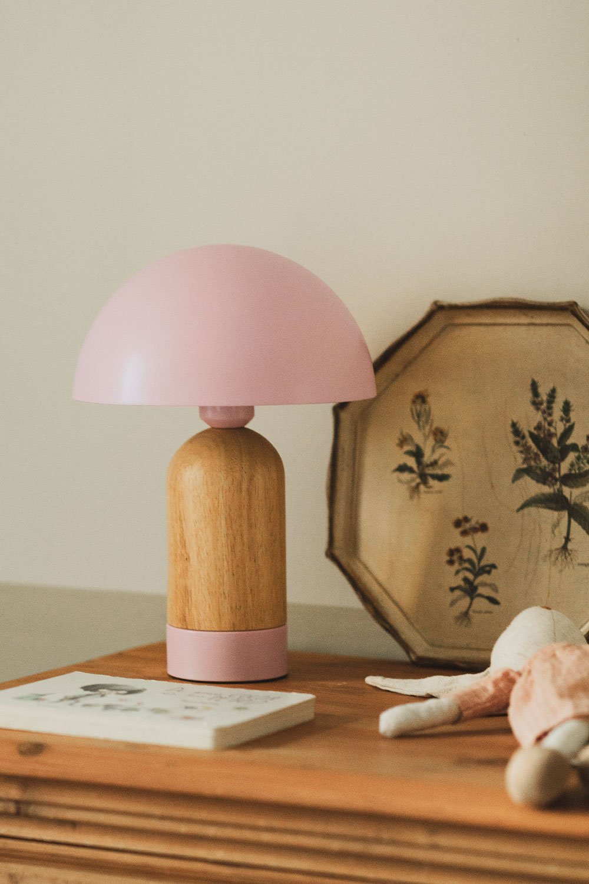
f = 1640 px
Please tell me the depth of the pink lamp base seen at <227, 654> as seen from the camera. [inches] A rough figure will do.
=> 54 in
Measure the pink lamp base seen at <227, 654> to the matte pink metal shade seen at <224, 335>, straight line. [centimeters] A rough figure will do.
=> 28 cm
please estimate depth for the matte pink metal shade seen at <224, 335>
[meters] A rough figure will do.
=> 1.30 m
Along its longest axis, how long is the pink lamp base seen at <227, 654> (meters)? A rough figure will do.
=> 0.10 m
